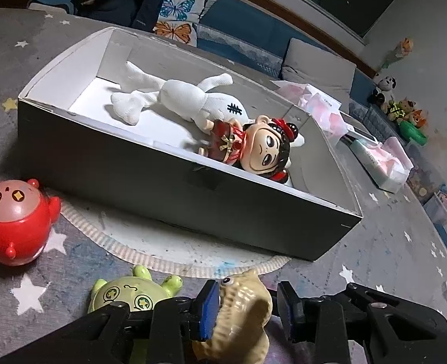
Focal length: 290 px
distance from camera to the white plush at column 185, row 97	30.3 centimeters
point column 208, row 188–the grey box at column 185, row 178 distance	1.7 centimeters
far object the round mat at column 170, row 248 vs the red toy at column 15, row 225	the round mat
